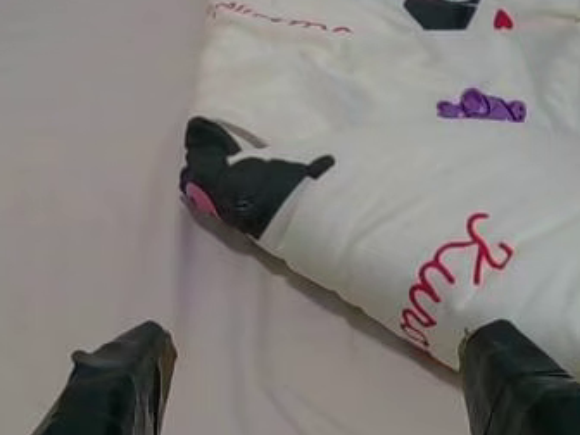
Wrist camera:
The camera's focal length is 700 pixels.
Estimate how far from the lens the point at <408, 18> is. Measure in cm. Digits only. 69.7
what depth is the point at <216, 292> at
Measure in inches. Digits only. 19.6
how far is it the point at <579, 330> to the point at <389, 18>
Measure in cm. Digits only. 41.8
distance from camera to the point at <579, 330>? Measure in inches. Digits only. 14.2
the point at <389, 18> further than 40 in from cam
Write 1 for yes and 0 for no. 0
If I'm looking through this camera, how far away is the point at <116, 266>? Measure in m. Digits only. 0.514
